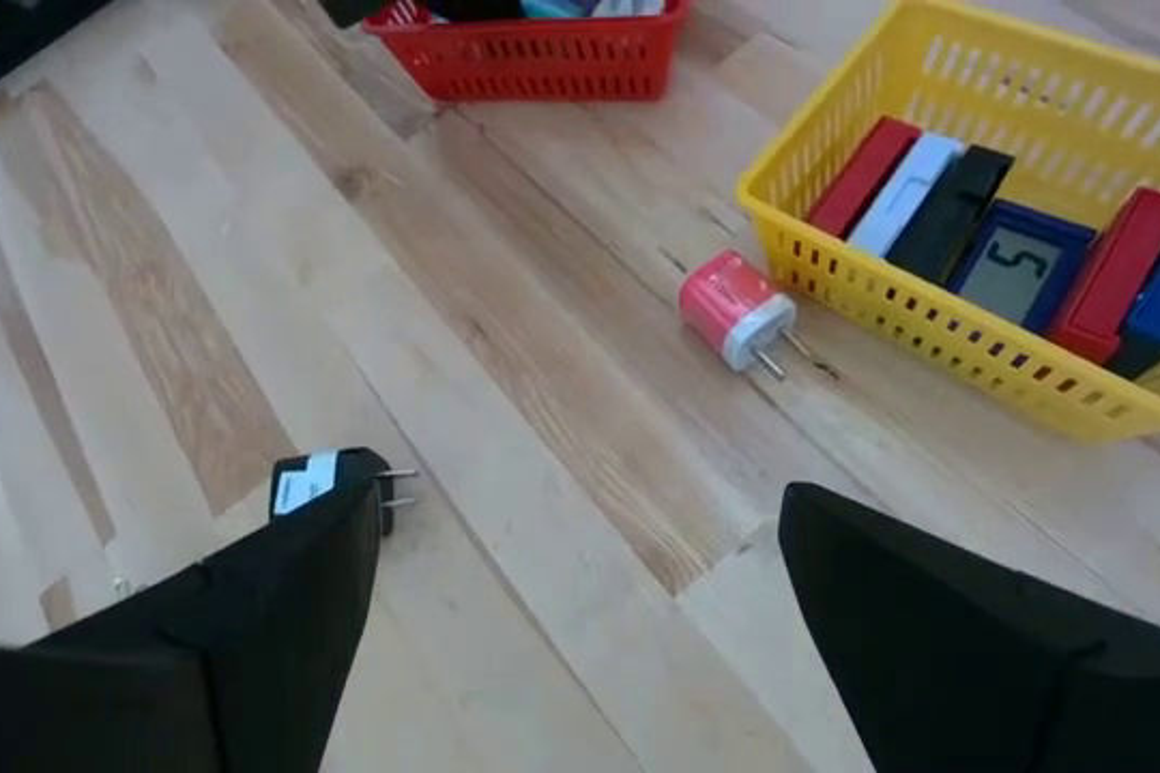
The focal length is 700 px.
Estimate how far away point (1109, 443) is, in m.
0.24
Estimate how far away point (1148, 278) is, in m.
0.22
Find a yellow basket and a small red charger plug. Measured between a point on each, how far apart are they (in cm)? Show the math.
Yellow basket: pixel (1092, 110), depth ≈ 24.2 cm
Small red charger plug: pixel (740, 312), depth ≈ 25.5 cm
Gap across the image ≈ 13.8 cm
Depth gap = 25.5 - 24.2 = 1.3 cm
Distance = sqrt(gap across the image^2 + depth gap^2) = sqrt(13.8^2 + 1.3^2) = 13.9 cm
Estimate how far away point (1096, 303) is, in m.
0.22
